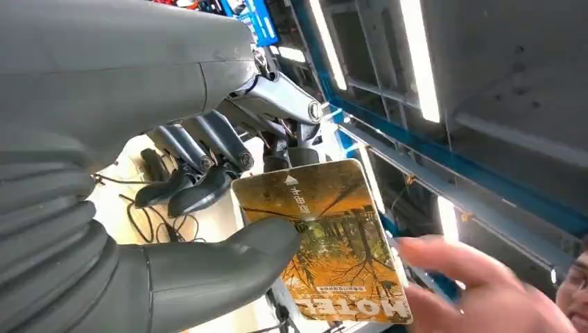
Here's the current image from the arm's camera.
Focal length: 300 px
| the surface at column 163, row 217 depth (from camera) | 88cm |
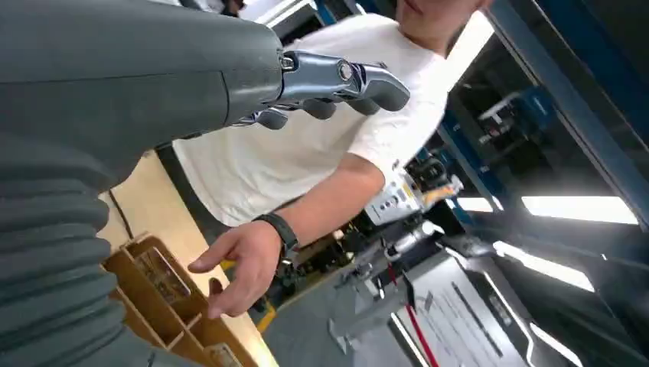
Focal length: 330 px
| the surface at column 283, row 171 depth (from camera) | 77cm |
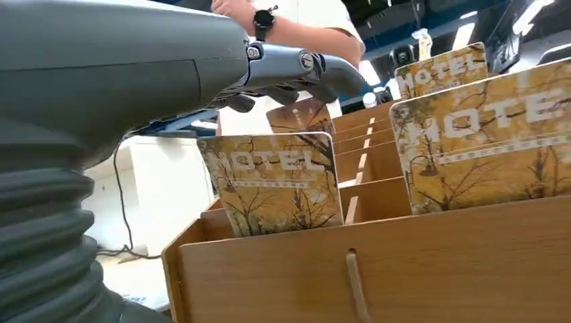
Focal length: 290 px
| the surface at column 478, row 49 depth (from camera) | 18cm |
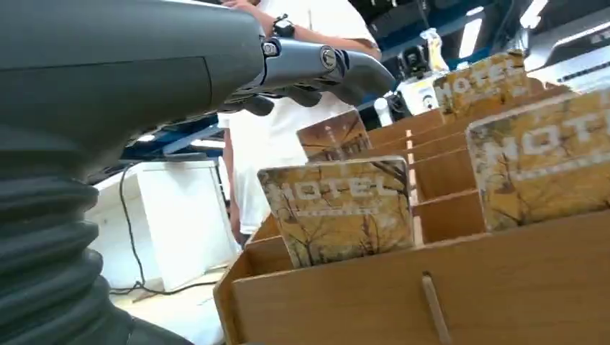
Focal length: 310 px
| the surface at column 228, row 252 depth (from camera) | 67cm |
